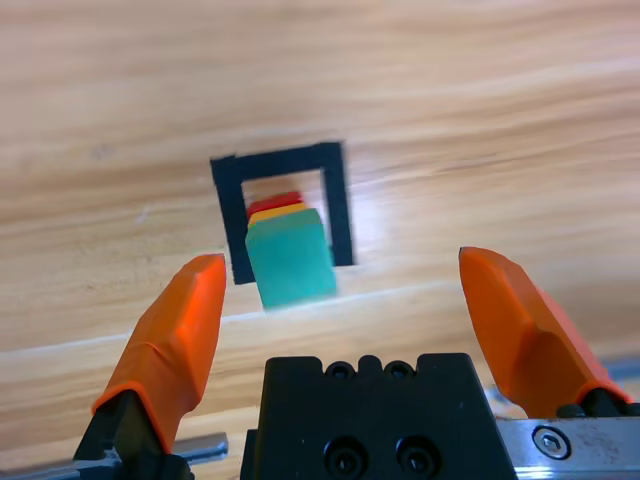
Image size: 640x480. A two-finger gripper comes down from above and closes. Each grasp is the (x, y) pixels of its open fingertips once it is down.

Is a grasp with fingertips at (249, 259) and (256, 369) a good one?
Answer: No

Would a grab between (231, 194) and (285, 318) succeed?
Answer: Yes

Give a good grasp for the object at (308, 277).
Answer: [[237, 263], [342, 239]]

